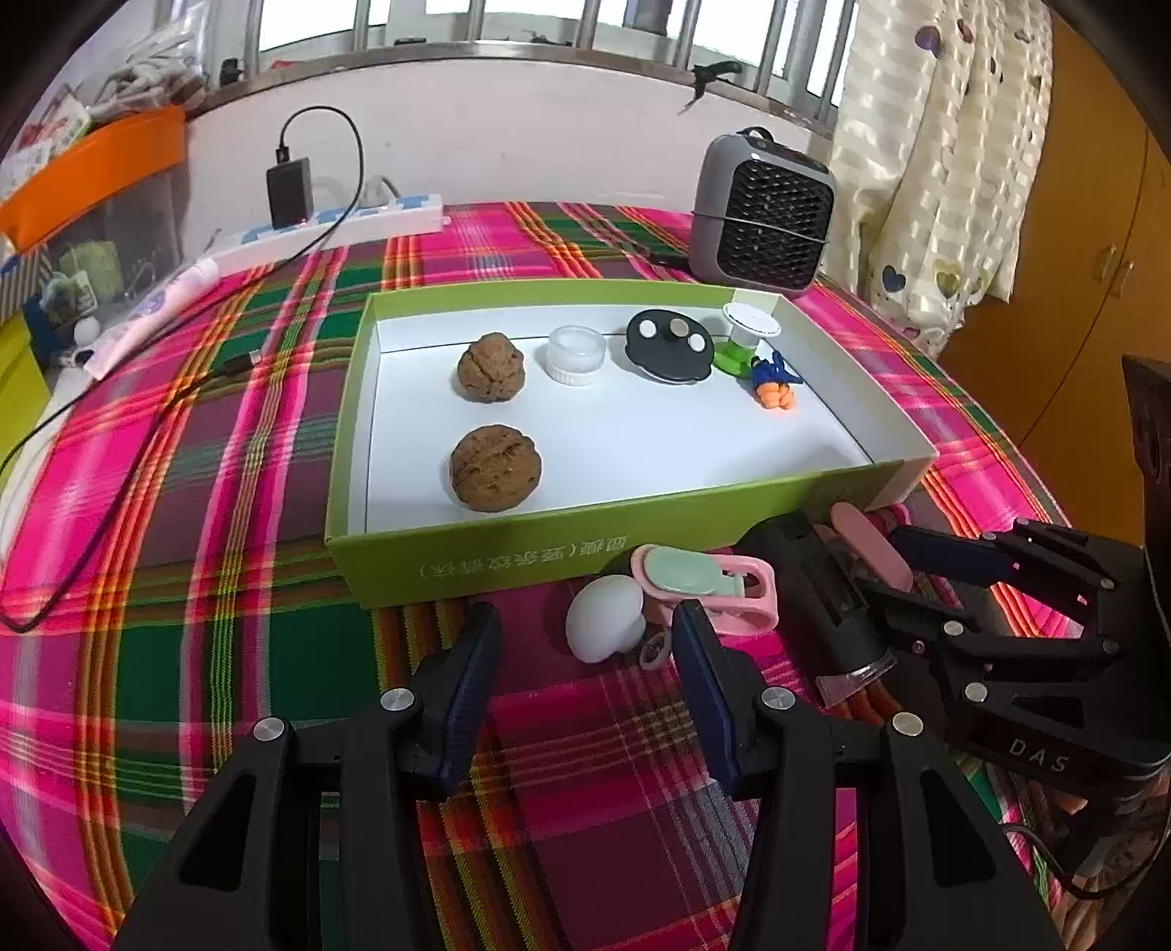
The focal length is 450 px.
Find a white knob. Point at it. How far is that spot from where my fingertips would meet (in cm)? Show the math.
Where the fingertips would meet: at (584, 615), depth ≈ 13.1 cm
White knob: at (604, 619), depth ≈ 11.0 cm
Ahead = object depth - fingertip depth = 11.0 - 13.1 = -2.1 cm
Right of the fingertips ≈ 0.5 cm
Down from the fingertips ≈ -0.4 cm
Distance = √(ahead² + right² + down²) = √((-2.1)² + 0.5² + (-0.4)²) = 2.2 cm
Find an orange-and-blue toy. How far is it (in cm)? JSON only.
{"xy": [776, 381], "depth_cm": 21.1}
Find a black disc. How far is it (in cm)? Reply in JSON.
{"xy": [670, 346], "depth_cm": 21.2}
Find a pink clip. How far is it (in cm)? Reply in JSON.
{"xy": [703, 582], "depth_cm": 12.1}
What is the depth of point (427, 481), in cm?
15.7
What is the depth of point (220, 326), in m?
0.220
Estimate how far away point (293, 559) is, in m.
0.129
